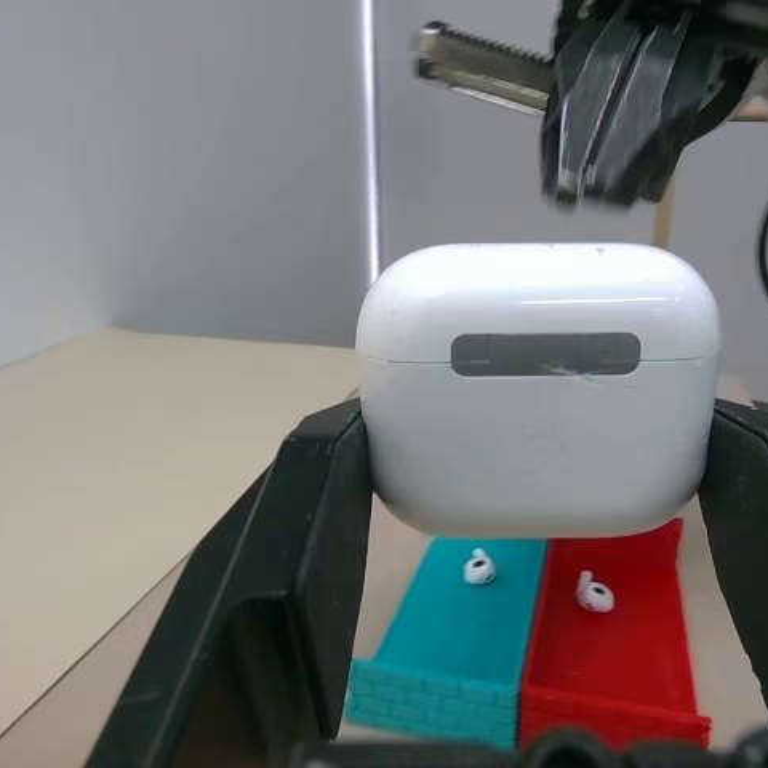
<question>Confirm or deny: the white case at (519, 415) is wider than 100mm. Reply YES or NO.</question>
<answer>NO</answer>
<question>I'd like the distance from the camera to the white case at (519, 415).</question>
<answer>About 0.084m from the camera.</answer>
